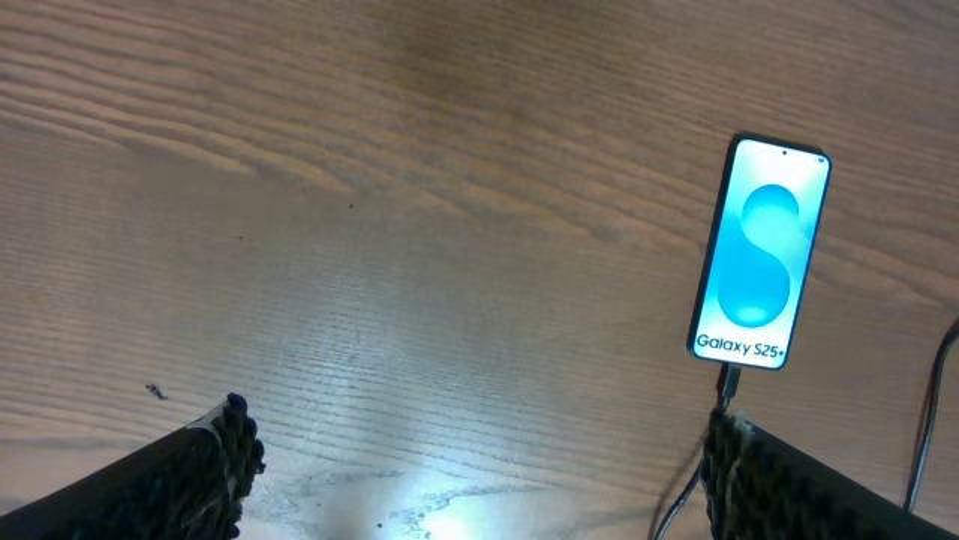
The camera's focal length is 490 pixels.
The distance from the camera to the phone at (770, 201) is 33.7 cm.
